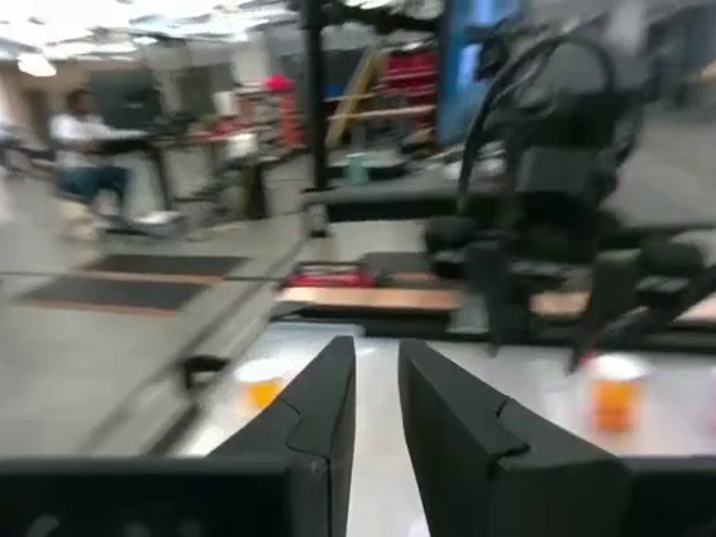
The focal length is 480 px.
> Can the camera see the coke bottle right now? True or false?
false
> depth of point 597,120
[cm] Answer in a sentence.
I'd say 33 cm.
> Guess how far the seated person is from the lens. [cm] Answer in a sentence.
I'd estimate 375 cm.
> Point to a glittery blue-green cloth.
This image doesn't seem to have a glittery blue-green cloth in it.
